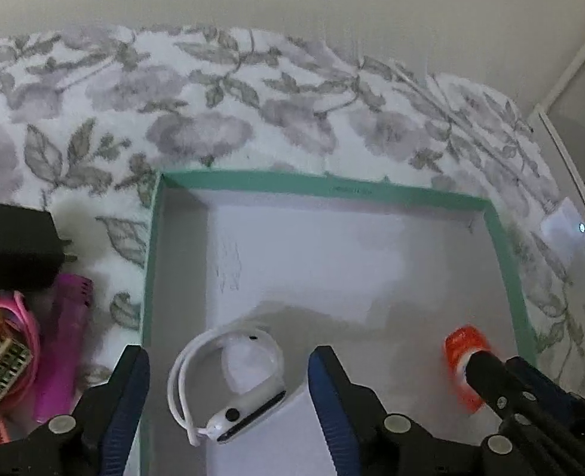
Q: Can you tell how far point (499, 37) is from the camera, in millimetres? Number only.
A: 364
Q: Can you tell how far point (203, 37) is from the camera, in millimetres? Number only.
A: 306
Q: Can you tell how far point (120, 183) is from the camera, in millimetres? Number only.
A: 210
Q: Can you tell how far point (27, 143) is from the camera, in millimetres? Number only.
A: 202
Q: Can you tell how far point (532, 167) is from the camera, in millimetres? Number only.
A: 355
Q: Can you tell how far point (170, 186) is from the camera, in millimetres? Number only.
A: 194
